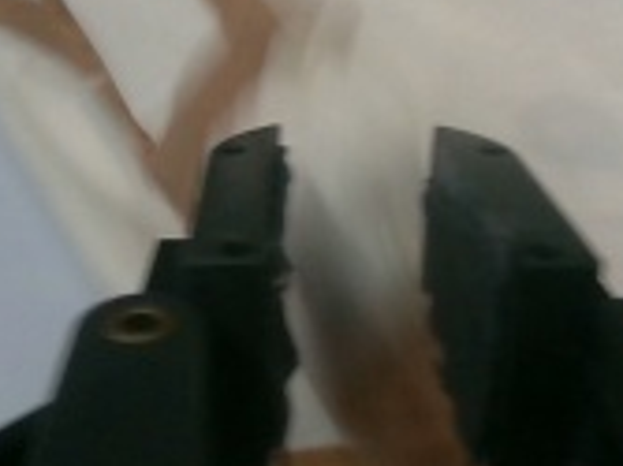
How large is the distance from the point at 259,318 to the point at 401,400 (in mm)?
74

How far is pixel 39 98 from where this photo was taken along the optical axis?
7.65 inches

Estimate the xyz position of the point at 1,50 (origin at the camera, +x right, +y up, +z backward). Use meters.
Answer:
(-0.081, 0.048, -0.205)

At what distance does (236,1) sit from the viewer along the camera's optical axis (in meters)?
0.20

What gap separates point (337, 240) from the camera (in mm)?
162

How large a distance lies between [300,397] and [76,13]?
120 millimetres

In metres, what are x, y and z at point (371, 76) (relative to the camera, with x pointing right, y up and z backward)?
(0.014, 0.037, -0.190)

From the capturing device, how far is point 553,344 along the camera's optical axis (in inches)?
2.97

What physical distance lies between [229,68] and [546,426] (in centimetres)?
12.9

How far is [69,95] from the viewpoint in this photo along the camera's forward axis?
0.19m

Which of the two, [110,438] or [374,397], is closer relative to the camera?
[110,438]

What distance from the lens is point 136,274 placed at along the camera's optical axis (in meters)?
0.17

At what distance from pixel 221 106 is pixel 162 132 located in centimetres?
1.5

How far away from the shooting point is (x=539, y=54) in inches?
7.59

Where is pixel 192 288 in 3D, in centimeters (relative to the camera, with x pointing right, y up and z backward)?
(-1.1, -0.5, -7.4)

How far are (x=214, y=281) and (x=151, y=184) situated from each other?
108mm

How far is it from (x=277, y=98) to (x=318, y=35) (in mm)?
26

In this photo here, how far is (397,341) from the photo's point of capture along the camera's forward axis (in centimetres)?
14.7

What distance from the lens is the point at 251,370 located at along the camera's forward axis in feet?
0.25
